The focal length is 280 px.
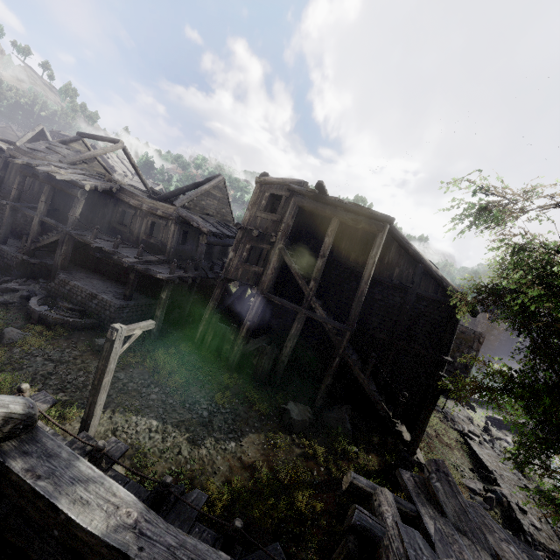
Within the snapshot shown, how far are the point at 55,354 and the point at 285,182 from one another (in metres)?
12.8

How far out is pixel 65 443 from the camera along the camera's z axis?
6.07m

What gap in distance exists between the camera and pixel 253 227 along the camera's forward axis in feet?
47.8

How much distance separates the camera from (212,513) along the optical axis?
795 centimetres

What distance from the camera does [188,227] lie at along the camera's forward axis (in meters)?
18.0

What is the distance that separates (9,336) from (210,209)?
13012mm

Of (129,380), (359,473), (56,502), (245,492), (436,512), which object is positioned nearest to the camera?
(56,502)

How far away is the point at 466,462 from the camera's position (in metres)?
15.3

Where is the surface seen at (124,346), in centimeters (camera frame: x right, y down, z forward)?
(-411, 177, 741)

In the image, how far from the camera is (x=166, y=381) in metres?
12.3

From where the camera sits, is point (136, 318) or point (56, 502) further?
point (136, 318)

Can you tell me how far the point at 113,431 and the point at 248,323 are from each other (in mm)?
6930

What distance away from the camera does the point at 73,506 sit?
7.75ft

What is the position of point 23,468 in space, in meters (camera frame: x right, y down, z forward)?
(-2.24, 1.64, 2.44)

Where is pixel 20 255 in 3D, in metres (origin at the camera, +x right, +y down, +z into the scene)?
(-14.78, -1.37, 15.95)

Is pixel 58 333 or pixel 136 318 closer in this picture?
pixel 58 333

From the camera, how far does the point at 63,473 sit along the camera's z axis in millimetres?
2535

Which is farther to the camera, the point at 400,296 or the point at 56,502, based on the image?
the point at 400,296

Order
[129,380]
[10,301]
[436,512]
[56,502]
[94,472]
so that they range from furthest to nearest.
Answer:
[10,301]
[129,380]
[436,512]
[94,472]
[56,502]

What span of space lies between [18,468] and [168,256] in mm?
15210

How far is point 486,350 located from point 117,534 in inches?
2914

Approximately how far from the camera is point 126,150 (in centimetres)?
2269

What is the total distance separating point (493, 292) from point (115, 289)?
18.0m
